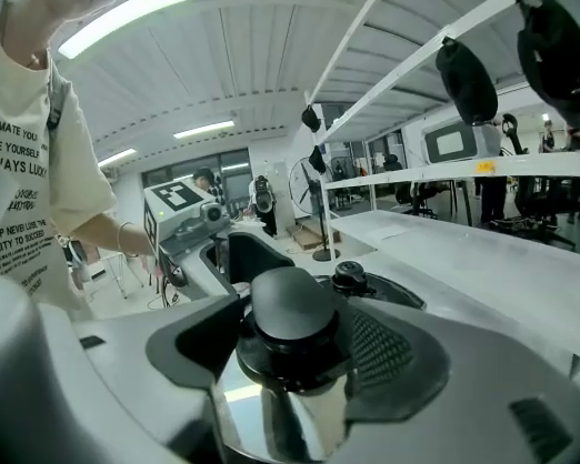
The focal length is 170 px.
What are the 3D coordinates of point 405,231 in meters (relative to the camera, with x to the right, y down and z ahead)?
(0.762, 0.007, 0.985)

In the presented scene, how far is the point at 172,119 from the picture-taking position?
2.398m

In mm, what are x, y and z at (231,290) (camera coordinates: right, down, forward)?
(-53, 53, 146)

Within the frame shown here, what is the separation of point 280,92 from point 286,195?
2.486 m

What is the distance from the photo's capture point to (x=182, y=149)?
4.063 metres

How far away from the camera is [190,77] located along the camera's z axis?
62.77 inches

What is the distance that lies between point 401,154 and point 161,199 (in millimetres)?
7199

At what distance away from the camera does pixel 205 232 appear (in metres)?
0.200

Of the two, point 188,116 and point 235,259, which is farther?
point 188,116

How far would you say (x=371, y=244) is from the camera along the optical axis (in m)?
1.005

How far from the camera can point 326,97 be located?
49.60 inches

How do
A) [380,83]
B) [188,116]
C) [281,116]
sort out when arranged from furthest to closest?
[281,116] → [188,116] → [380,83]

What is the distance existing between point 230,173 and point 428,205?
4.855 meters

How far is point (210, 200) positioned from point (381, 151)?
21.547ft

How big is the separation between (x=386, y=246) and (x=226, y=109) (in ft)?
10.909

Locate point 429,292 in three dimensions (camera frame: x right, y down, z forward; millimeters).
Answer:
(1046, 479, 1024)

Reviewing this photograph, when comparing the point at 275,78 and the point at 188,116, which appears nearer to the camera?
the point at 275,78

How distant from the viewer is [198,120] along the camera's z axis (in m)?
2.773

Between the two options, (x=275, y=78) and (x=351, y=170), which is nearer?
(x=275, y=78)

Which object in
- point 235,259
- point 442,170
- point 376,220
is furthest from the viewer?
point 376,220

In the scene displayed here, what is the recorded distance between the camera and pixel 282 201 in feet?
14.512

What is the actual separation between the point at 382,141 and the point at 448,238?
591.1 cm

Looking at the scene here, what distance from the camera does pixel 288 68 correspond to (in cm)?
187.9
